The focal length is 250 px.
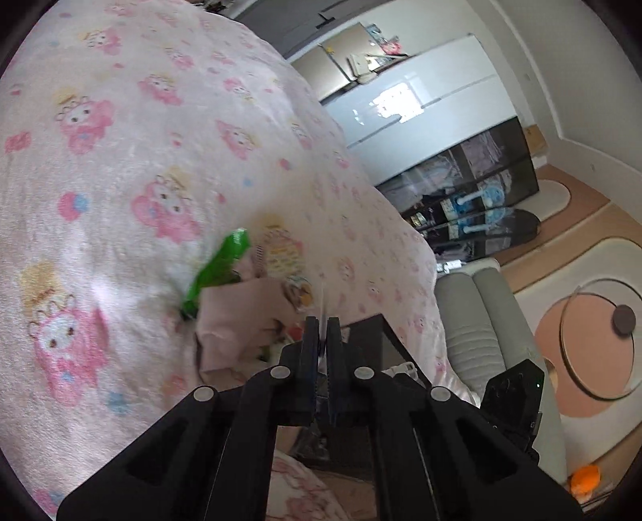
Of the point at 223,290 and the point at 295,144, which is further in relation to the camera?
the point at 295,144

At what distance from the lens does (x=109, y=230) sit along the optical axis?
155 mm

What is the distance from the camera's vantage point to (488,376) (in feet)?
2.749

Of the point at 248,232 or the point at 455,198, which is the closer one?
the point at 248,232

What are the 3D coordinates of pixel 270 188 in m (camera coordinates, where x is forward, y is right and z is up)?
(0.408, -0.083, 0.125)

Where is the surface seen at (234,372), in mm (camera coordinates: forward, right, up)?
(223, -85, -114)

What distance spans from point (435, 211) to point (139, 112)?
7.434 feet

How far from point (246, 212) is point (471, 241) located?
236.8 centimetres

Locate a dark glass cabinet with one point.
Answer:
(482, 192)

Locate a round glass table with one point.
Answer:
[598,340]

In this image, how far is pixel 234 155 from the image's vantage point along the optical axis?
0.360m

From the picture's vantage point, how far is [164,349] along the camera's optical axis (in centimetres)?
17.7

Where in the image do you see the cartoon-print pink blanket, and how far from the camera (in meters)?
(120, 180), 0.174 meters

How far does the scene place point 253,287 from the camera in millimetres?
238

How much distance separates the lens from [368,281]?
2.180 ft

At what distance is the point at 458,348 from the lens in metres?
1.043

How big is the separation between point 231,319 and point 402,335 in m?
0.632

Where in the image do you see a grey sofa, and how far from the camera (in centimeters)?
[470,320], 113.8 centimeters

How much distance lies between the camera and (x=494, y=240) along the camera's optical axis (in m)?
2.004

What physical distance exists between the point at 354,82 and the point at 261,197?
1766 millimetres

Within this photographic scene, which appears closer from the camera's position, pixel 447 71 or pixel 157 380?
pixel 157 380
